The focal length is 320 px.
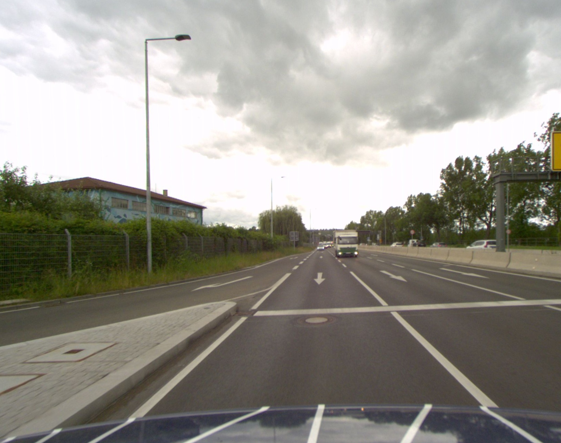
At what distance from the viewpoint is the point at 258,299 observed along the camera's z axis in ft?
32.6

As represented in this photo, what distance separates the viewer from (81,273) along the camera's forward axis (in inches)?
529

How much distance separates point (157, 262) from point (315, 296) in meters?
10.5

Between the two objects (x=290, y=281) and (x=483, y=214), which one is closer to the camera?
(x=290, y=281)

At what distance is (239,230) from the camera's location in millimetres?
35356

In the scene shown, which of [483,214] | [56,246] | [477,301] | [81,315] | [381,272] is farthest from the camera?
[483,214]

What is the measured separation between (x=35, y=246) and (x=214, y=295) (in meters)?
6.41

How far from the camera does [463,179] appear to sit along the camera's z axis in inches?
2401

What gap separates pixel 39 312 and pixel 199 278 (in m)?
6.91

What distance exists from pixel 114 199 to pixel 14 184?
35.5 metres

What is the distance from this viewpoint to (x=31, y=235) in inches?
482

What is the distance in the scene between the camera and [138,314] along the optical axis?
8.88 m

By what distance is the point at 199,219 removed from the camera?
59.9 metres

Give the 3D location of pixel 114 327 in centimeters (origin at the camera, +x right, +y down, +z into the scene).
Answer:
(-366, 241, 753)

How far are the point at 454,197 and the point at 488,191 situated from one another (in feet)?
23.4

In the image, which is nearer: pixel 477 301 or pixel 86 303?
pixel 477 301

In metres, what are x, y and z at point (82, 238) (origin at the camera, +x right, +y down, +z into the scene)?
(-7.50, 0.72, 13.42)

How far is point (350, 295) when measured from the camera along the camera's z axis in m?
11.2

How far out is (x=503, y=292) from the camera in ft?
32.5

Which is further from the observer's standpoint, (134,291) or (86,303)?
(134,291)

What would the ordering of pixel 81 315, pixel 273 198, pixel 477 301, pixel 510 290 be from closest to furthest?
pixel 477 301 → pixel 81 315 → pixel 510 290 → pixel 273 198

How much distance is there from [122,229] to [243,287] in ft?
21.0

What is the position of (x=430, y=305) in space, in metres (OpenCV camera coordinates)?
(4.44, 2.46, 8.57)
